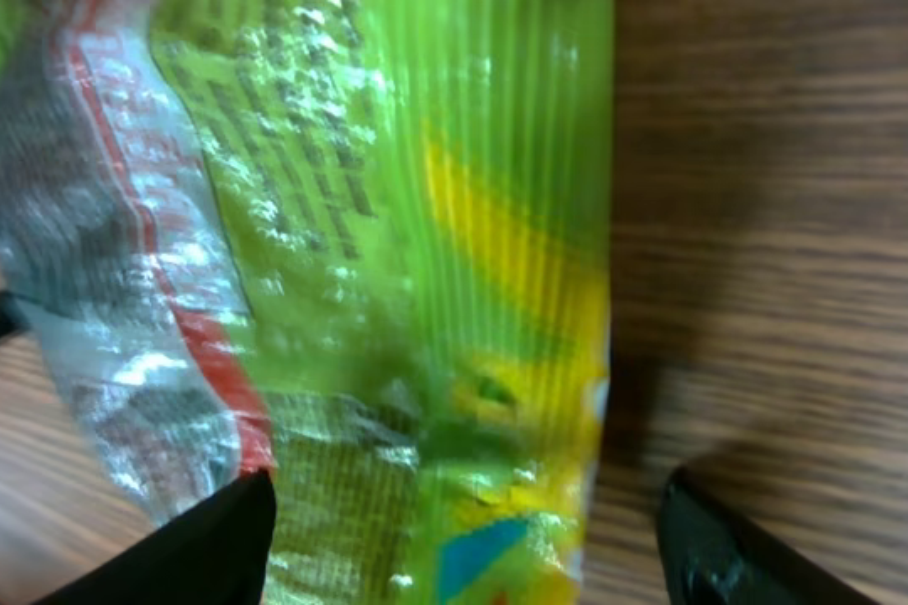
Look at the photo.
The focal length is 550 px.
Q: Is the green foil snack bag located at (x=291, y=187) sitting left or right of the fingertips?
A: Should be left.
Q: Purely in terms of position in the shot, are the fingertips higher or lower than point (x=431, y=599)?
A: The fingertips are higher in the shot.
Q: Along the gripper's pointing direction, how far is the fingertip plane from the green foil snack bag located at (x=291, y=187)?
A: 0.8 inches or so.
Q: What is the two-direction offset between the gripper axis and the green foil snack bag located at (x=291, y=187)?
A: Move the gripper 1.2 inches left and 2.0 inches up.
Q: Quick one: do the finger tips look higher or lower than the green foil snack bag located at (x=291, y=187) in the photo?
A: In the photo, the finger tips appear lower than the green foil snack bag located at (x=291, y=187).
